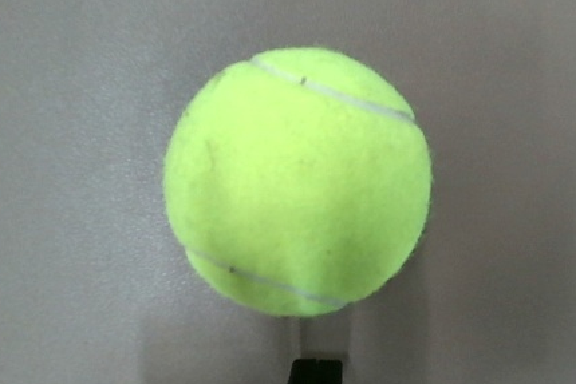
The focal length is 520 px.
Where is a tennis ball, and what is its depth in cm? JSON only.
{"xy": [298, 167], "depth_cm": 10.7}
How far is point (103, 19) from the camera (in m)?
0.152
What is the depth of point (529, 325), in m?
0.165
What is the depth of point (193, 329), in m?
0.155
